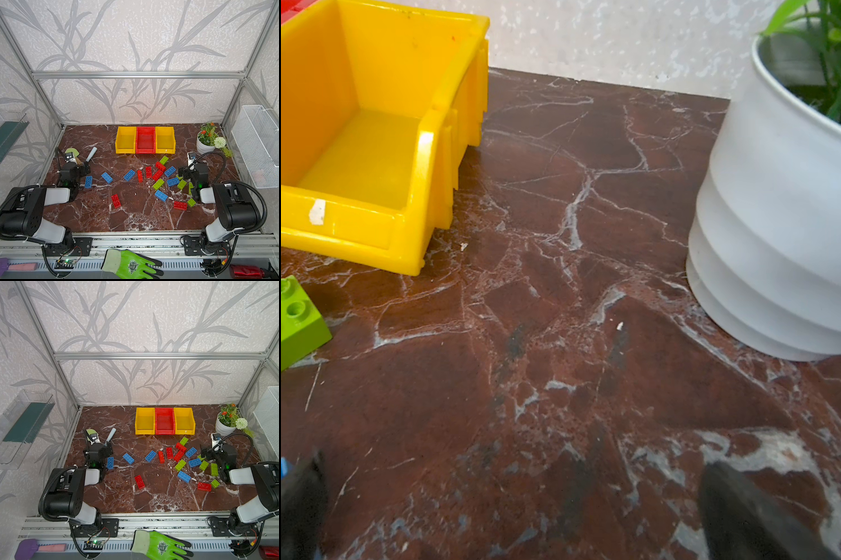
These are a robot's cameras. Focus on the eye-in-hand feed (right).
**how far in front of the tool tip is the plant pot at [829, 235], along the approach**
I'd say 0.066 meters.

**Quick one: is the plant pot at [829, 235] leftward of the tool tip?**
no

